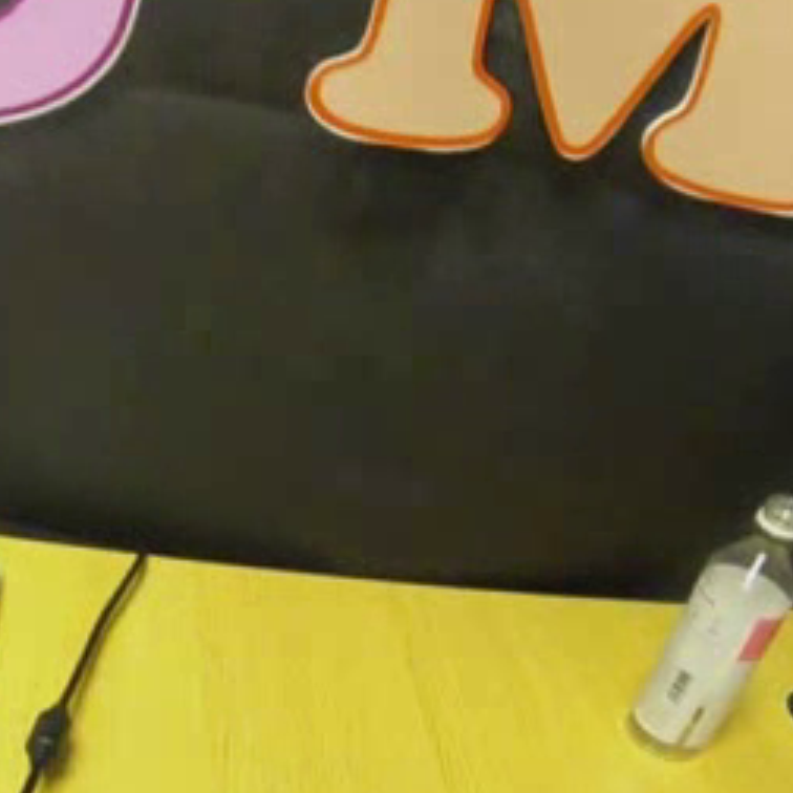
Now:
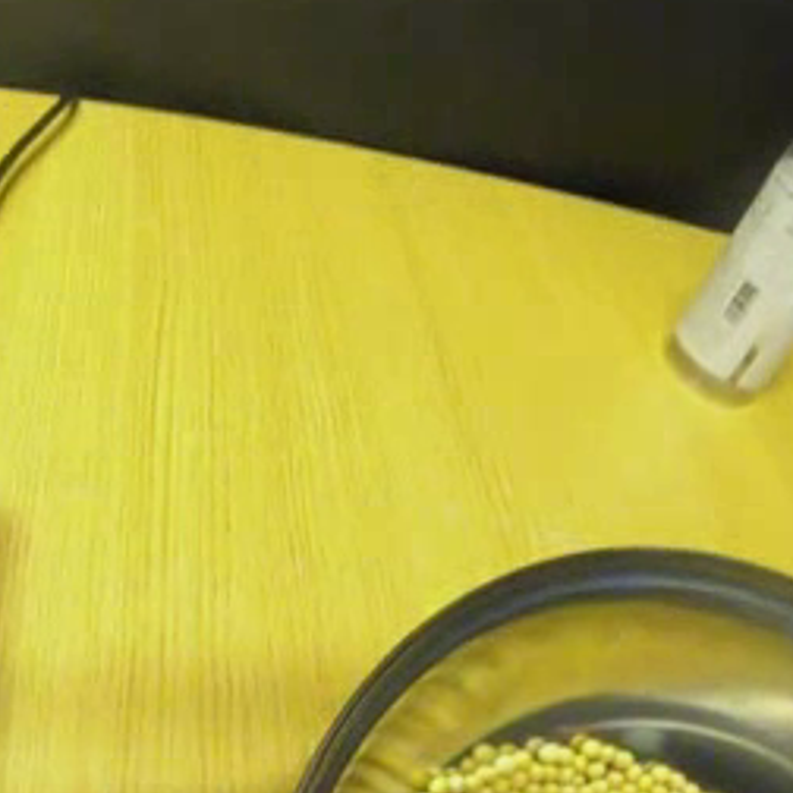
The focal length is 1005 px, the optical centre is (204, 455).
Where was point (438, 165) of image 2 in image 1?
[439, 581]
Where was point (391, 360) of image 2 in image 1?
[403, 766]
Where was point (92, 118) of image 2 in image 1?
[161, 577]
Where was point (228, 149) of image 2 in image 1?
[268, 589]
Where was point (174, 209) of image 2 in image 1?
[230, 650]
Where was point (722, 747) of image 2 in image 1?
out of view
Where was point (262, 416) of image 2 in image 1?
out of view
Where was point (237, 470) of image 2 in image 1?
out of view
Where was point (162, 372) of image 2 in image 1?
out of view
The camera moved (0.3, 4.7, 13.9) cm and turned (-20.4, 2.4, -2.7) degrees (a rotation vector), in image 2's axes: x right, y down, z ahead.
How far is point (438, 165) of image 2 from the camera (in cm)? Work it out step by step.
In image 1: (439, 581)
Lens distortion: too large to triangulate
Depth by eye ~ 52.6 cm
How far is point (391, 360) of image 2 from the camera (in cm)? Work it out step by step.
In image 1: (403, 766)
Lens distortion: too large to triangulate
Depth by eye ~ 39.9 cm
